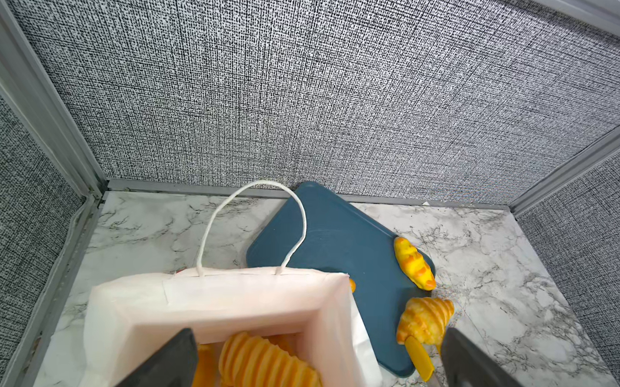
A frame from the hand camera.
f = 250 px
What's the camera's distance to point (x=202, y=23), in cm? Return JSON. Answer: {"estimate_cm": 35.0}
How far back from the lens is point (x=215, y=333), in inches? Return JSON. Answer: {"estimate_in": 12.7}
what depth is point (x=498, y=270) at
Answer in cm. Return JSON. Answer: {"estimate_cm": 63.7}
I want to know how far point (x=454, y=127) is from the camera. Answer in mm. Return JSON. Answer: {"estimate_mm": 552}
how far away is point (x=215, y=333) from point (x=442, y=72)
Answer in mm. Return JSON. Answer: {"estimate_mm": 539}
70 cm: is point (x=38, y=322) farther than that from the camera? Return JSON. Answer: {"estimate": false}
